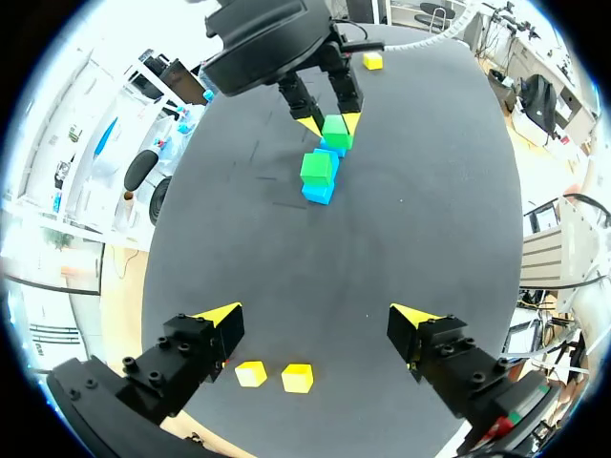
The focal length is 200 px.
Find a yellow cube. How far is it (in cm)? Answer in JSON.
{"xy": [251, 374], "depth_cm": 20.6}
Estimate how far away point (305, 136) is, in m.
0.293
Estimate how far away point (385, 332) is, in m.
0.214
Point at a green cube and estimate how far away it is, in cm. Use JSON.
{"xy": [317, 167], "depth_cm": 21.1}
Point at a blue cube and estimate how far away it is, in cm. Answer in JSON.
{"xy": [319, 195], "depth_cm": 23.7}
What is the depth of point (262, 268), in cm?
26.5
